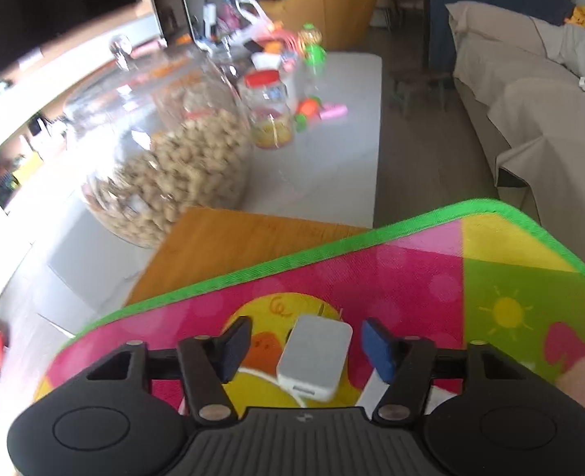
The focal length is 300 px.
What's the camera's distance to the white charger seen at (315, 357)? 152 millimeters
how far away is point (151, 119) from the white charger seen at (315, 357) 326 millimeters
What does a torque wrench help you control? How tightly a bolt is turned
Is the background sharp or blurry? Somewhat blurry
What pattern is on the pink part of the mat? Yellow spots
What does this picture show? A black gripper is over a small white block-like object on a colourful mat, with a clear jar of beige pieces and other small items on a table behind it.
